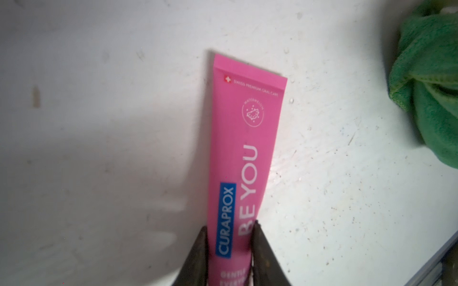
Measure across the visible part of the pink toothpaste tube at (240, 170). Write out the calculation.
Actual size ≈ 3.6 cm
Edges: (209, 169), (269, 171)
Apparent size = √((269 - 209)² + (171 - 169)²) = 60 px
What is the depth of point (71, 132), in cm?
6.7
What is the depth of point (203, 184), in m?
0.091
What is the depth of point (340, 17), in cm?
10.3
